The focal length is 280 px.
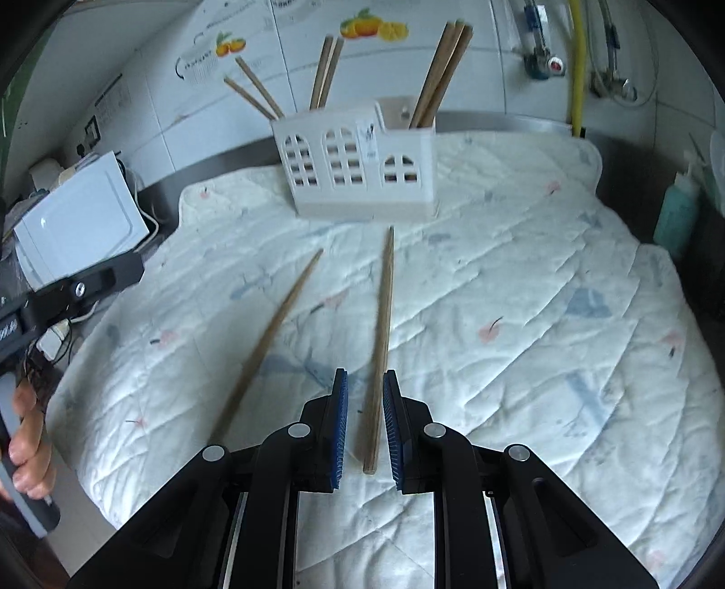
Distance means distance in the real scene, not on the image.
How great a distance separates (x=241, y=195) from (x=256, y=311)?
324 mm

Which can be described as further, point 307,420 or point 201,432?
point 201,432

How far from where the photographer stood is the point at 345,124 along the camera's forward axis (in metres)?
0.247

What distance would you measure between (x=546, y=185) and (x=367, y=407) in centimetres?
40.5

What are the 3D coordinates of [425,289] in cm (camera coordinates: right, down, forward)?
(5.1, -1.5, 21.8)

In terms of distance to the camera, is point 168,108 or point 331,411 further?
point 168,108

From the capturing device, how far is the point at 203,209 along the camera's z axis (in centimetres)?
47.2

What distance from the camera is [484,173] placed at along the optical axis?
1.133ft

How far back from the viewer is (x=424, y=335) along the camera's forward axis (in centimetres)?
18.5

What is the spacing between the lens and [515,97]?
0.278 metres

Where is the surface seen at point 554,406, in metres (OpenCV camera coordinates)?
(0.112, 0.057, 0.127)

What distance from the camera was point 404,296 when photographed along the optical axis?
0.215 m

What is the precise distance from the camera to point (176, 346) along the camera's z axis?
21.9 cm

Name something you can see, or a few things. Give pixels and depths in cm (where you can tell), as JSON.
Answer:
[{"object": "quilted cloth", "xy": [520, 295], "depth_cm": 19.4}, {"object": "white house-shaped utensil holder", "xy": [358, 164], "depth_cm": 27.9}, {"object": "white appliance", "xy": [77, 222]}]

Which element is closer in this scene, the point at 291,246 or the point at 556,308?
the point at 556,308

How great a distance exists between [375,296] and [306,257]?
0.102 meters

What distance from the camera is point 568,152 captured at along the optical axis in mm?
281

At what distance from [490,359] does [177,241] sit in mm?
517
